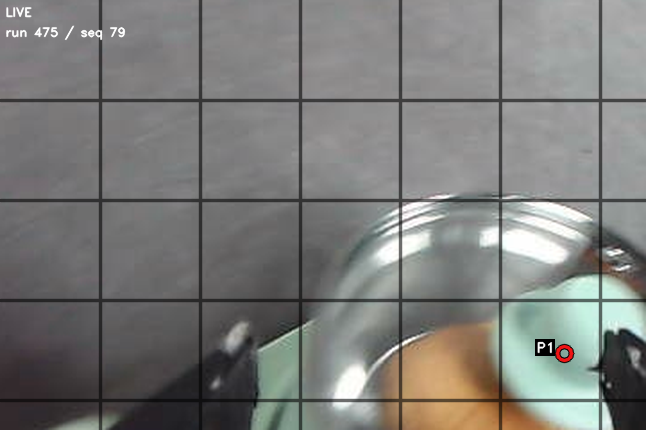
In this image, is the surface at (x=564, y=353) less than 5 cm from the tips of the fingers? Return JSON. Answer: {"estimate": false}
